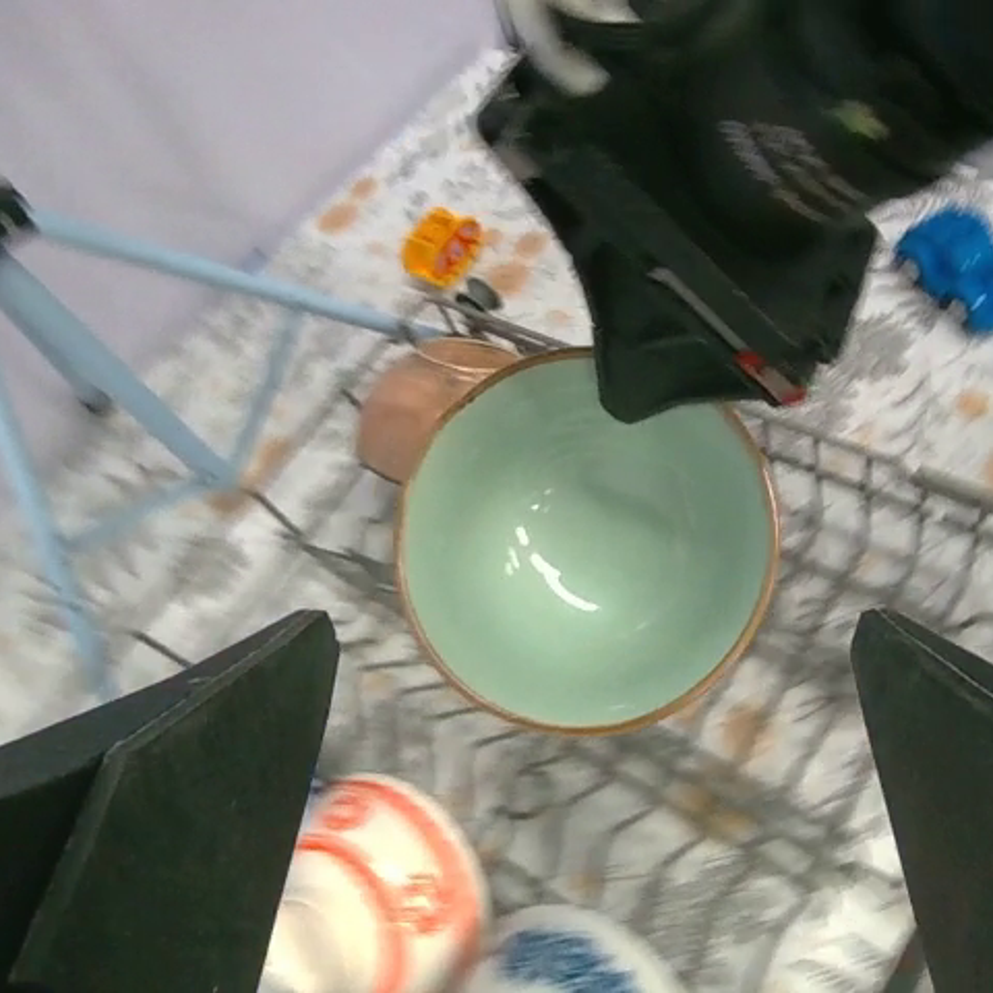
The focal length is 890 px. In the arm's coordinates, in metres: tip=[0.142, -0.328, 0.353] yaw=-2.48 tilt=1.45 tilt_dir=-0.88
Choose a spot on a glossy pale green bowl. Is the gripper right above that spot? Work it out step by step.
Glossy pale green bowl: at (586, 538)
Spot straight below the gripper: (736, 919)
Gap right in the image ~ -0.032 m
Gap up in the image ~ 0.094 m
Image right, in the arm's axes = (cos(yaw), sin(yaw)) = (cos(-2.48), sin(-2.48)) = (-0.789, -0.614)
Image up, in the arm's axes = (-sin(yaw), cos(yaw)) = (0.614, -0.789)
Move = gap right * image right + gap up * image up = -0.032 * (-0.789, -0.614) + 0.094 * (0.614, -0.789) = (0.083, -0.055) m
Goal = tip + move = (0.142, -0.328) + (0.083, -0.055) = (0.225, -0.383) m
Length of the move = sqrt(0.083**2 + (-0.055)**2) = 0.100 m
Lined up (within 0.02 m)? 0.100 >= 0.02, so no
